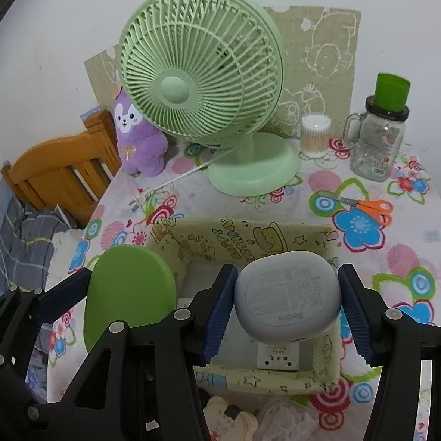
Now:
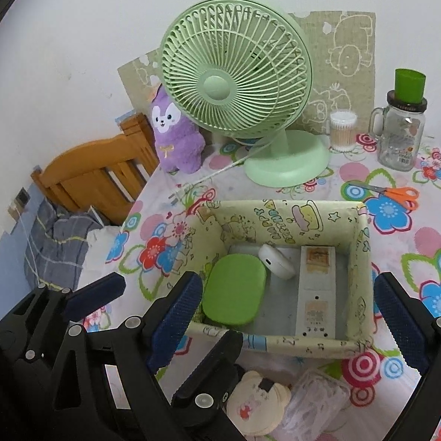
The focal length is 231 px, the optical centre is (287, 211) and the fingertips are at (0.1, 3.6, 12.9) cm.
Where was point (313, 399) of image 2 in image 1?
[281, 425]
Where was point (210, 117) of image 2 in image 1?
[168, 122]
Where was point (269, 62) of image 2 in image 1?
[234, 62]
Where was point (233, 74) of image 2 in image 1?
[194, 74]
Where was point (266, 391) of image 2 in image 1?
[232, 418]
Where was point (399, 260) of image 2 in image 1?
[370, 280]
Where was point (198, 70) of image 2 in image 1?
[156, 69]
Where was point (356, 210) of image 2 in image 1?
[324, 234]
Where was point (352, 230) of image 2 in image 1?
[320, 253]
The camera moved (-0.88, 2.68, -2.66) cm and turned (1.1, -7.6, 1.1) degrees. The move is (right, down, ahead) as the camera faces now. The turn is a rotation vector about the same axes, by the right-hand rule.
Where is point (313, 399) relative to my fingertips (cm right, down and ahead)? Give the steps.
Same point in image 1: (281, 425)
Lens distortion: too large to triangulate
Estimated depth ≈ 18.3 cm
Right of the camera ≈ 2.8 cm
Down from the camera ≈ 20.0 cm
Offset = (right, down, depth) - fingertips = (2.8, 20.0, 18.3) - (0.1, 3.6, 12.9) = (2.7, 16.4, 5.4) cm
Between the fingers? no
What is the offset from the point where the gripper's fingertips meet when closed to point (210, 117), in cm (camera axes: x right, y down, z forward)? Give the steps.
Same point in image 1: (168, 122)
Lens distortion: too large to triangulate
Estimated depth ≈ 28.7 cm
Right of the camera ≈ -10.6 cm
Down from the camera ≈ -12.9 cm
Offset = (right, down, depth) - fingertips = (-10.6, -12.9, 28.7) - (0.1, 3.6, 12.9) = (-10.7, -16.5, 15.8) cm
Between the fingers? no
